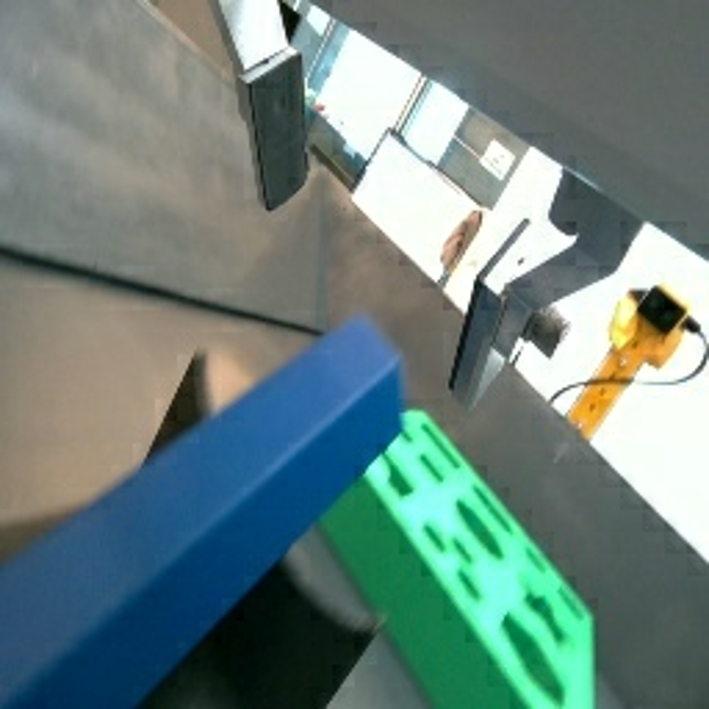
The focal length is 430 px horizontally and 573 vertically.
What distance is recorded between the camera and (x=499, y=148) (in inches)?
95.93

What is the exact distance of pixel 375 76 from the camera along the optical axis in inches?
119.35

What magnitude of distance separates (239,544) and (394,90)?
10.377ft

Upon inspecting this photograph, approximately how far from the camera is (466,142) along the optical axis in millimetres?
2527

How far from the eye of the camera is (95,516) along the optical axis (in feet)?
0.404

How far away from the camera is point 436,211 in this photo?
231.6 centimetres

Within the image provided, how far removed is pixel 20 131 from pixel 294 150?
0.249 meters

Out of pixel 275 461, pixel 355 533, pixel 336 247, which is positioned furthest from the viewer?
pixel 336 247

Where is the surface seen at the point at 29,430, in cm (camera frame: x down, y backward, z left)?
(2.8, -21.0, 15.6)

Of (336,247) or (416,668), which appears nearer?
(416,668)

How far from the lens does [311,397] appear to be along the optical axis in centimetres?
16.2

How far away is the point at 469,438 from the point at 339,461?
0.433 meters

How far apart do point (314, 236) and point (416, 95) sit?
8.090 ft

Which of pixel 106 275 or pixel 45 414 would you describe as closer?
pixel 45 414

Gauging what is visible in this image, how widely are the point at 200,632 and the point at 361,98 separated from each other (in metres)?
3.263

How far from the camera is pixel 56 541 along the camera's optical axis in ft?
0.385

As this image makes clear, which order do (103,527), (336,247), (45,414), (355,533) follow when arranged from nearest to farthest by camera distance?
1. (103,527)
2. (45,414)
3. (355,533)
4. (336,247)

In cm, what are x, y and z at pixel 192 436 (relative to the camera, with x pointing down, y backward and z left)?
(2.0, -14.3, 5.1)

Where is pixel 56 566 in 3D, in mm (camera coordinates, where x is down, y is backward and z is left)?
(42, -114, 77)

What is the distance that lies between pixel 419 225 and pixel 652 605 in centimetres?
201.0

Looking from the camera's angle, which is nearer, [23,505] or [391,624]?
[23,505]

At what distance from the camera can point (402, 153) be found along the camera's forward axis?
8.085ft

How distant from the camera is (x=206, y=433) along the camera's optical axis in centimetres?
14.5
